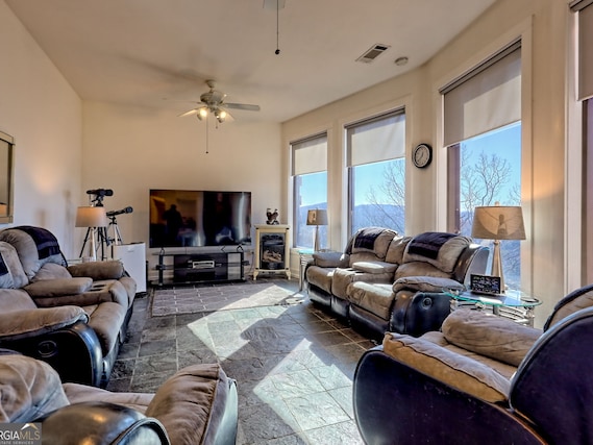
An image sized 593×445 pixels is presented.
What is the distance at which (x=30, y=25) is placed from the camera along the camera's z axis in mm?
3184

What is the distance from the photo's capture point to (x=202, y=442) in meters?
0.78

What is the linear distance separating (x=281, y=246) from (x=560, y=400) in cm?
524

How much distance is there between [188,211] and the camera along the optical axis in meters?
5.59

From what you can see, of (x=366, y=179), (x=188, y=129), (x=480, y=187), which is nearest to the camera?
(x=480, y=187)

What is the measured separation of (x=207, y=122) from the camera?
5922 mm

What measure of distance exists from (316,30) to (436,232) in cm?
232

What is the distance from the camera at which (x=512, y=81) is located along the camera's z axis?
274 centimetres

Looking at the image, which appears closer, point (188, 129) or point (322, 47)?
point (322, 47)

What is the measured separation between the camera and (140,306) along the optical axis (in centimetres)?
427

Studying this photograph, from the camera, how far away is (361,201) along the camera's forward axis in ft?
16.5

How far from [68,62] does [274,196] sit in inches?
145

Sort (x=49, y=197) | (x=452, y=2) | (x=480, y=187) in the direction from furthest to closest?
(x=49, y=197)
(x=480, y=187)
(x=452, y=2)

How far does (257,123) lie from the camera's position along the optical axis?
639cm

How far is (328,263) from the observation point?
4214 mm

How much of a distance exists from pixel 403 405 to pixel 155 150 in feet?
18.7

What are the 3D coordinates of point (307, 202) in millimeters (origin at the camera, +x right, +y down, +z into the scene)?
(222, -372, 6227)

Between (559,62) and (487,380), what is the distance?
2.36m

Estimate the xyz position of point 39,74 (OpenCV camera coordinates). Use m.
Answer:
(-2.69, -1.55, 3.56)

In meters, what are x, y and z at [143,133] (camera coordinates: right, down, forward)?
(-2.58, -1.50, 5.69)

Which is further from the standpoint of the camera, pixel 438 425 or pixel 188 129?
pixel 188 129

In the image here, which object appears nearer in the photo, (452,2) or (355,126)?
(452,2)

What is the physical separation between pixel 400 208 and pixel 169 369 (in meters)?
3.29
